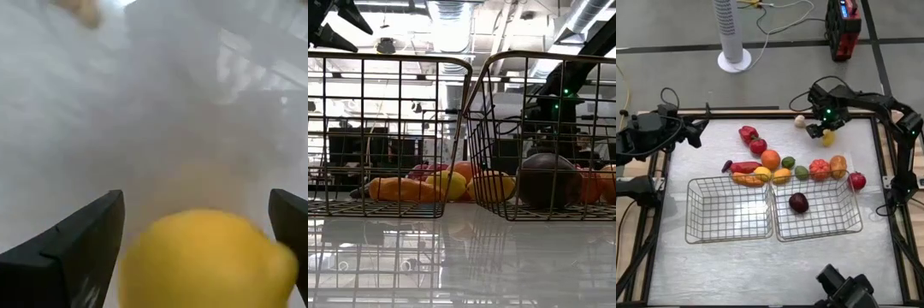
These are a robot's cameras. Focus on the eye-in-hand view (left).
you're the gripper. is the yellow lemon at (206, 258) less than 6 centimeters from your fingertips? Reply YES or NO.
YES

